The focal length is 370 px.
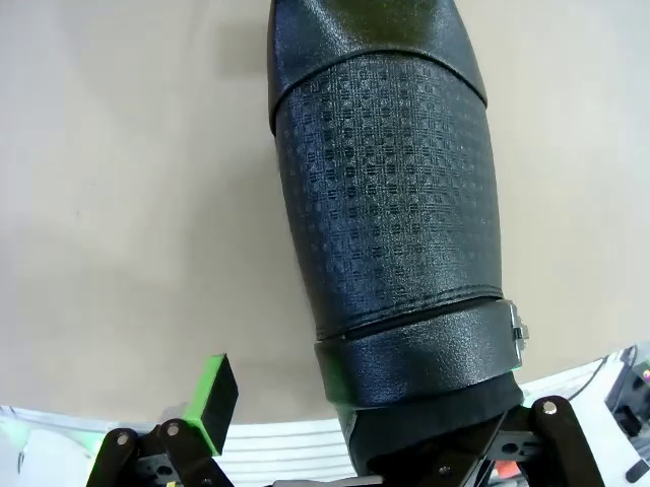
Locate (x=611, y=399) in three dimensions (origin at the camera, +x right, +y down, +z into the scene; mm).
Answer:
(566, 297, 533)

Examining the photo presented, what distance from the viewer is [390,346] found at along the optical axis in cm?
9.6

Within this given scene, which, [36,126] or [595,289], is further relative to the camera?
[595,289]

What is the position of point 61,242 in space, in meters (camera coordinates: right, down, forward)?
(-0.133, -0.004, 0.150)

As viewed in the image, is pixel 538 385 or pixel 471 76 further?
pixel 538 385

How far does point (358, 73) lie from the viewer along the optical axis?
9.8cm

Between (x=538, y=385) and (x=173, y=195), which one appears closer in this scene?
(x=173, y=195)

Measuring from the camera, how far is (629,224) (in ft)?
0.638

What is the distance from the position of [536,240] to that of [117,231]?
0.722 feet

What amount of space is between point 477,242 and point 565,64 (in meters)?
0.128

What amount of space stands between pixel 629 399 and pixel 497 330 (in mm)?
3321

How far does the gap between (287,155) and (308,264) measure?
35mm

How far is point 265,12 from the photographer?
0.404 feet

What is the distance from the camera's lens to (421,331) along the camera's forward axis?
95 millimetres

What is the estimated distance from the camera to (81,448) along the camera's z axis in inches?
15.27

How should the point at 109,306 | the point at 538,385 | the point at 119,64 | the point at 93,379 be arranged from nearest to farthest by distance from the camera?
the point at 119,64
the point at 109,306
the point at 93,379
the point at 538,385

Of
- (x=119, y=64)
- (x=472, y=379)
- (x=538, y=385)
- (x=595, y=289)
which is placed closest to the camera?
(x=472, y=379)

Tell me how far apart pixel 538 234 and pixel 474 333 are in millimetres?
124

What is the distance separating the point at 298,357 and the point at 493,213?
132 mm

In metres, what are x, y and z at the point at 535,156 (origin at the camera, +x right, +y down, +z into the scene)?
(0.107, -0.048, 0.165)

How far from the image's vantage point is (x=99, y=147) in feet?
0.444

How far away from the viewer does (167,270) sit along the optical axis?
0.165 meters

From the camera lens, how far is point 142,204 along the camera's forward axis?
0.150m
